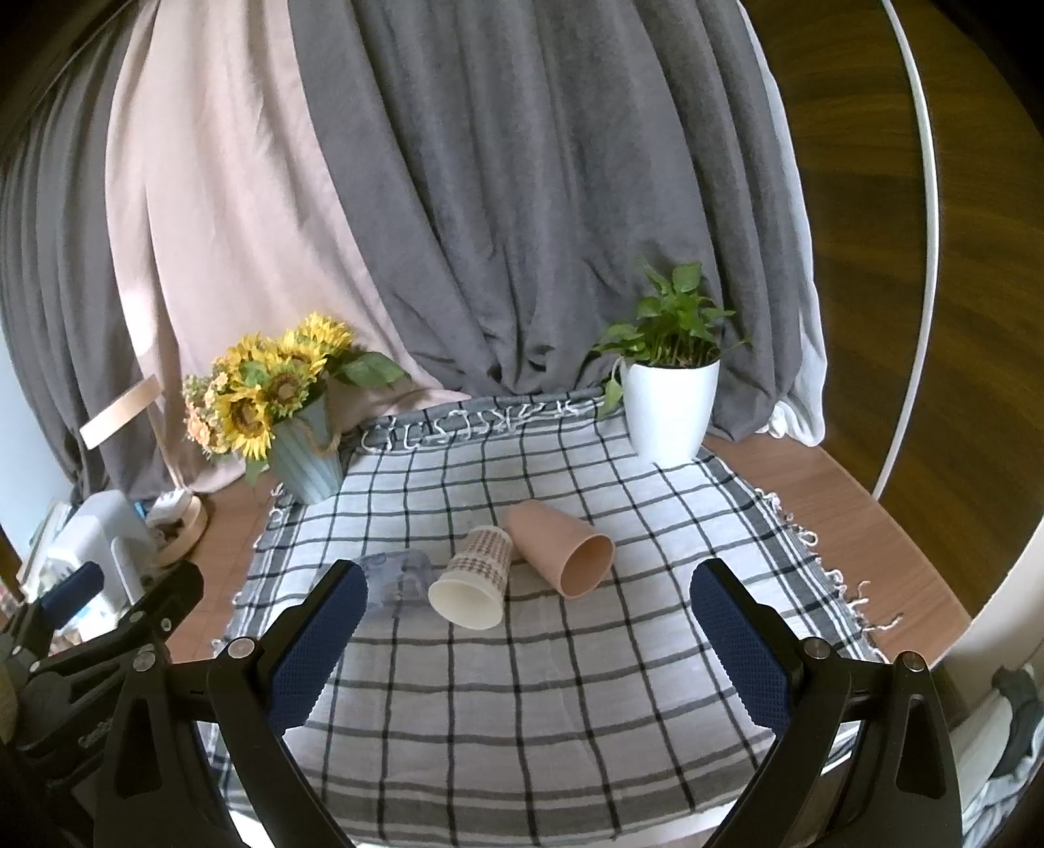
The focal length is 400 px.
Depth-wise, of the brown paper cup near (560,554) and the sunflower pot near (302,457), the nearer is the brown paper cup.
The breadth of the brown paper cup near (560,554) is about 6.5 cm.
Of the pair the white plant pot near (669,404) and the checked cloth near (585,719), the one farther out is the white plant pot.
